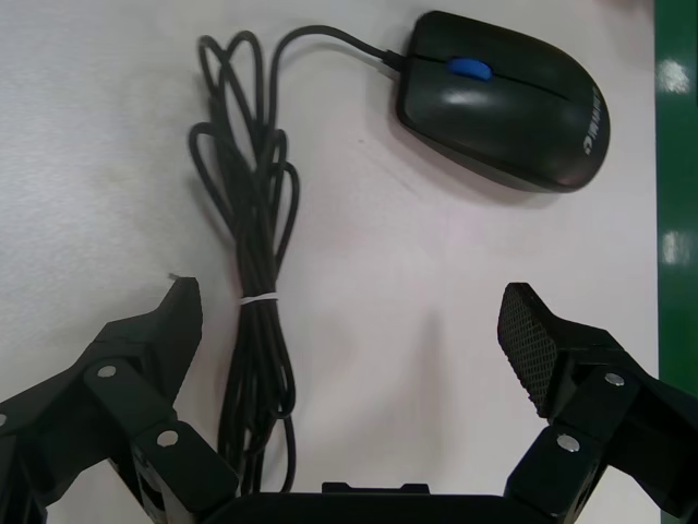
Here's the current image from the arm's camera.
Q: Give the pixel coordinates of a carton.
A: can't see any carton
